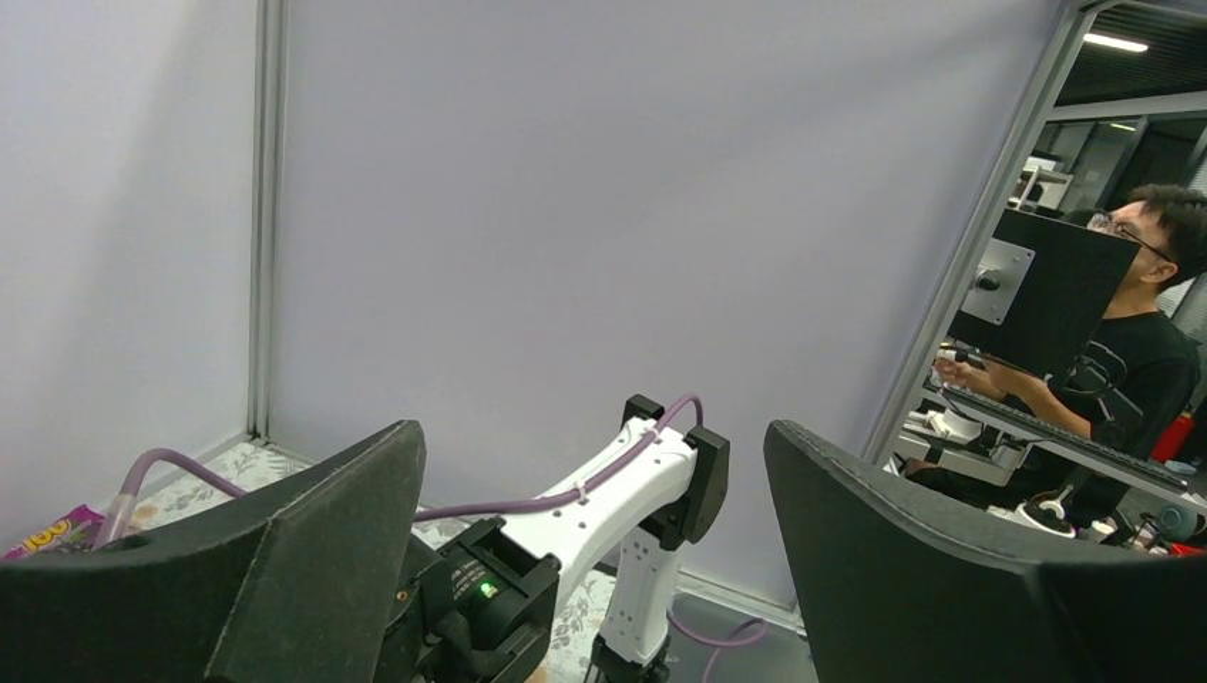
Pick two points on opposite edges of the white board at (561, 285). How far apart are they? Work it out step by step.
Actual size ≈ 101.8 cm
Edge pixels: (278, 273), (927, 302)
Size in pixels = √((927 - 278)² + (302 - 273)²) = 650 px
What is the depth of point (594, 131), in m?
0.847
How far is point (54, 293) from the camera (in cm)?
73.0
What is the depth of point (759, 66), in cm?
77.7
